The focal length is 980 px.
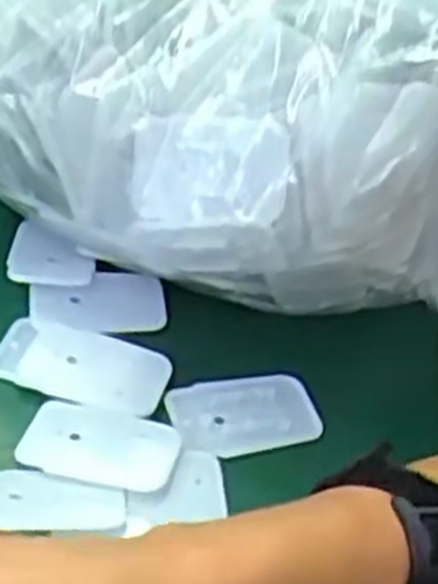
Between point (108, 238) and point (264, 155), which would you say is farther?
point (108, 238)

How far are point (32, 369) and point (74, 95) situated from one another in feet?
0.42

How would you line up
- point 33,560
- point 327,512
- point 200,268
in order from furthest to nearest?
point 200,268, point 327,512, point 33,560

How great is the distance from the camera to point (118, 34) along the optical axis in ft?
1.47

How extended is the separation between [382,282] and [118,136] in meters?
0.16

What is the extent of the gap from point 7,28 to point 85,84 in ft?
0.16

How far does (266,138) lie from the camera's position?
0.43 meters

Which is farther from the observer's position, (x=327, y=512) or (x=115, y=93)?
(x=115, y=93)

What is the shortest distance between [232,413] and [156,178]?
115 millimetres

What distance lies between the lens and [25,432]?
0.44 m

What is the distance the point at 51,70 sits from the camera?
466 mm

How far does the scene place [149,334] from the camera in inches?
19.49

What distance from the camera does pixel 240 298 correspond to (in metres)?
0.51

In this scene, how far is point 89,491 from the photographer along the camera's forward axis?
1.341 feet

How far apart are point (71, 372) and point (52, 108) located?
12.1cm

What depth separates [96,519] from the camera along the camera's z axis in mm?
395

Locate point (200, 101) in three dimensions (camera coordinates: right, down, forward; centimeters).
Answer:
(-0.9, -8.1, 43.4)

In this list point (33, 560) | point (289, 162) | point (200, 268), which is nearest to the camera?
point (33, 560)

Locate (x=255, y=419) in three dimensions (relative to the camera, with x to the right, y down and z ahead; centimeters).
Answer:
(1.7, 6.0, 46.3)

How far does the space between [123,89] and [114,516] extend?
181mm

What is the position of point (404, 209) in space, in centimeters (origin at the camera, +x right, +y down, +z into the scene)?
(8.4, -3.7, 46.6)

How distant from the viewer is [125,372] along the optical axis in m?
0.47

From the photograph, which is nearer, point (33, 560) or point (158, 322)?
point (33, 560)
